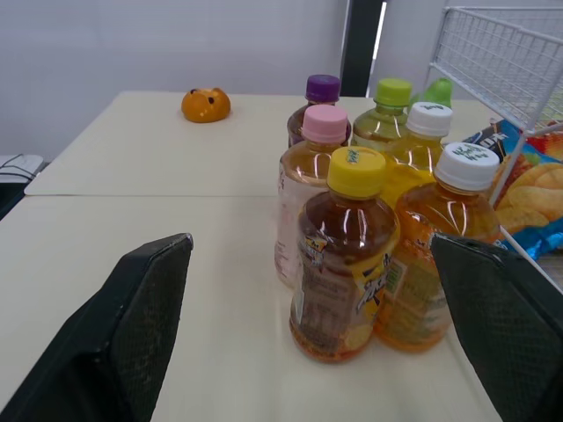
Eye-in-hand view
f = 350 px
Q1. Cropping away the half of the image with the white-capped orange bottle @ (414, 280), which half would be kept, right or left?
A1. Left.

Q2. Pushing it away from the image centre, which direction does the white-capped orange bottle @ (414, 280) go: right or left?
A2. Right.

